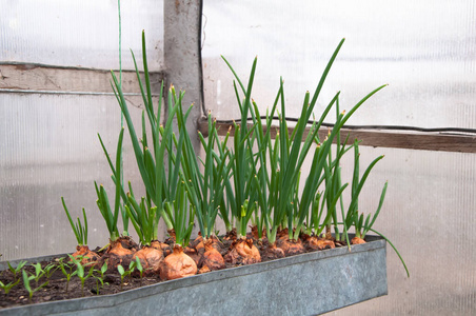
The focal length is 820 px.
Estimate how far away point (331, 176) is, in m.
1.466
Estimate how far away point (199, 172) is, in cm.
132.5
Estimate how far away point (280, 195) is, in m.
1.342
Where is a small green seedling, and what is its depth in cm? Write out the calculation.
Pixel: (81, 271)
Opposite edges: (77, 256), (83, 295)
Span in pixels = √((83 − 77)² + (295 − 256)²) = 39 px
Actual span ≈ 5.1 cm
Distance = focal length × actual span / span in pixels = 820 × 5.1 / 39 = 107.2 cm
